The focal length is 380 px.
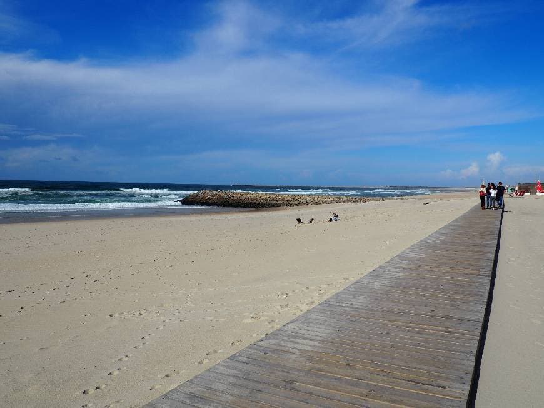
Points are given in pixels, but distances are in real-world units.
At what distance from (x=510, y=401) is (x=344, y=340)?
4.72ft

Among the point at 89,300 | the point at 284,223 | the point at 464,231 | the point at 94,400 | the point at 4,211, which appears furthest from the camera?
the point at 4,211

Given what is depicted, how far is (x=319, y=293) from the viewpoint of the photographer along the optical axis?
622 cm

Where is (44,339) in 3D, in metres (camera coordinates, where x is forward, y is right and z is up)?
(4.90, -2.91, -1.73)

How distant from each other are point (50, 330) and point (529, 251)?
396 inches

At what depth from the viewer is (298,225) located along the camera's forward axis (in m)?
16.1

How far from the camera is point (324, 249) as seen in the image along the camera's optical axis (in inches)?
403

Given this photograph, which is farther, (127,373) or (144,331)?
(144,331)

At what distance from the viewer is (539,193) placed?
119 feet

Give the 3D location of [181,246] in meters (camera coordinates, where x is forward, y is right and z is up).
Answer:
(11.70, -2.75, -1.29)

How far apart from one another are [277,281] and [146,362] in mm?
3376

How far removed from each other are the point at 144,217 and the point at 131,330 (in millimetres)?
18957

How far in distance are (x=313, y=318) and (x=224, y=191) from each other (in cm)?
4789

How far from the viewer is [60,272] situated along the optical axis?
28.5 feet

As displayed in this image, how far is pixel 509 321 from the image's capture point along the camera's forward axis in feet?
16.0

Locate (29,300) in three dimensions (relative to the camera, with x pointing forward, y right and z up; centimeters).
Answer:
(662, -418, -166)

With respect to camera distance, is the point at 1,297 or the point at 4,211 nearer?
the point at 1,297

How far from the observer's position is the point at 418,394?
7.84ft

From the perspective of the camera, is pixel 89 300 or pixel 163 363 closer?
pixel 163 363

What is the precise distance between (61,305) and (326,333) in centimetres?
497

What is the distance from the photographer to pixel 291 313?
532 cm

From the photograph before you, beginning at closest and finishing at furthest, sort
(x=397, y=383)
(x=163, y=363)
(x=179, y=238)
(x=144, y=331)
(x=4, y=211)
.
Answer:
(x=397, y=383) < (x=163, y=363) < (x=144, y=331) < (x=179, y=238) < (x=4, y=211)

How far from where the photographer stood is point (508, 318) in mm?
4980
